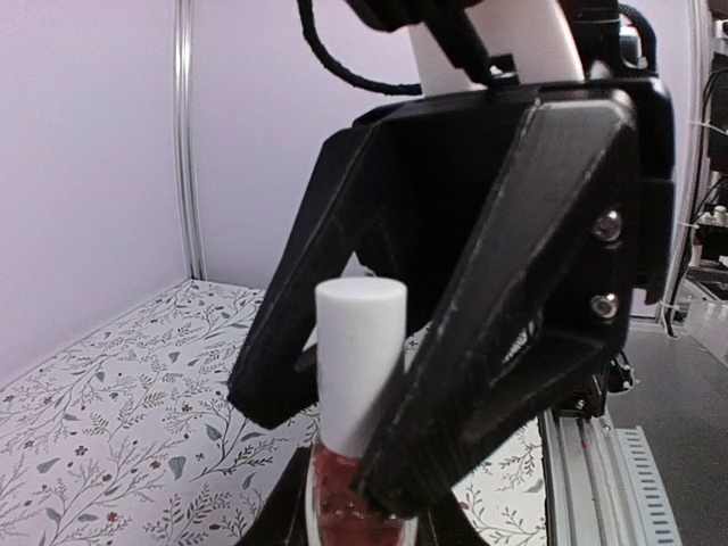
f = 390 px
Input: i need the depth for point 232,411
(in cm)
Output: 42.0 cm
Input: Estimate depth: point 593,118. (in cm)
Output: 6.1 cm
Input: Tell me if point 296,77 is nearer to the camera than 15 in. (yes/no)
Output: no
